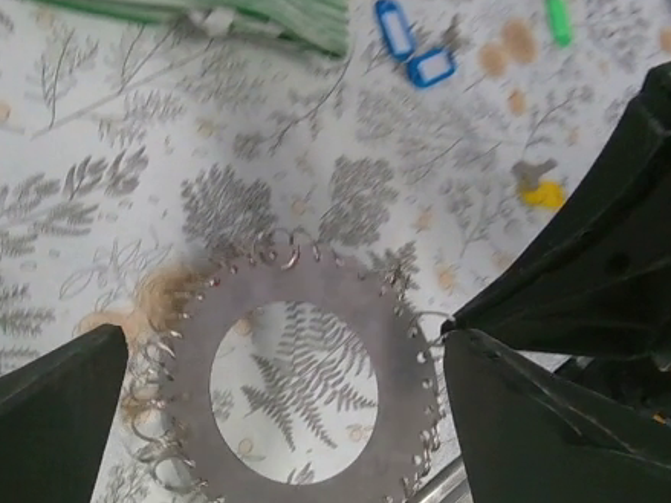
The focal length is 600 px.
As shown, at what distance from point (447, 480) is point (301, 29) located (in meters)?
0.303

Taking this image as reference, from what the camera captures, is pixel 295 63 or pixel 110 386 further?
pixel 295 63

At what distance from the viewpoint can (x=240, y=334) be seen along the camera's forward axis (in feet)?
1.094

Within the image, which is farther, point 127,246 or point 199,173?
point 199,173

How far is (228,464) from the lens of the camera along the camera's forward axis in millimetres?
258

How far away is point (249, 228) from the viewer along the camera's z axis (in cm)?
34.6

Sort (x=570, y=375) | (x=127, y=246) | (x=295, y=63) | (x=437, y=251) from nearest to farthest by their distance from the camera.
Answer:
(x=127, y=246) → (x=295, y=63) → (x=437, y=251) → (x=570, y=375)

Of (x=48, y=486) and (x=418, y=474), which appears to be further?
(x=418, y=474)

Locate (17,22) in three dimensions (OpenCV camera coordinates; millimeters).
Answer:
(-162, -117, 294)

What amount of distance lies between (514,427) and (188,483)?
9.57 inches

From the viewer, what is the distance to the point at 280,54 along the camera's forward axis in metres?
0.375

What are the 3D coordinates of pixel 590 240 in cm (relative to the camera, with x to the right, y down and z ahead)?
(9.3, -0.4, 22.2)

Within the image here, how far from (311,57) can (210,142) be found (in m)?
0.096

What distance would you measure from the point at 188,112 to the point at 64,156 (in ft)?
0.244

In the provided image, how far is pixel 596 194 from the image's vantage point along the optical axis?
21.8 centimetres

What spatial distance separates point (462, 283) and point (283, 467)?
0.181 metres

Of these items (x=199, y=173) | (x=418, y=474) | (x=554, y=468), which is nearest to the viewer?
(x=554, y=468)

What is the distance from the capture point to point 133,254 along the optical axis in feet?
1.010

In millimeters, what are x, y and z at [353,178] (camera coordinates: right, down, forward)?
(11, -48, 391)

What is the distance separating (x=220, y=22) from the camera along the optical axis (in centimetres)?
32.5

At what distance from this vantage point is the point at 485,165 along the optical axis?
17.98 inches

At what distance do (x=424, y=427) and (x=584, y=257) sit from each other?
9.8 cm

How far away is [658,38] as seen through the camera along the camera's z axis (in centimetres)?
61.3
